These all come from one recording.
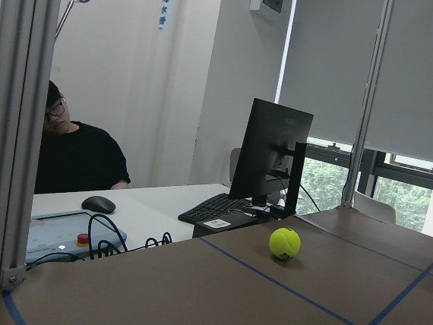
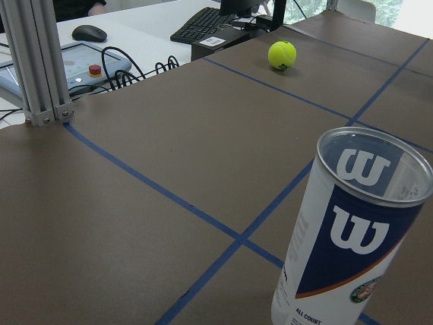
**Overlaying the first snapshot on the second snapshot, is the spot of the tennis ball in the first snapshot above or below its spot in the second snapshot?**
below

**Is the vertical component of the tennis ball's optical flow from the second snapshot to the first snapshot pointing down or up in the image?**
down

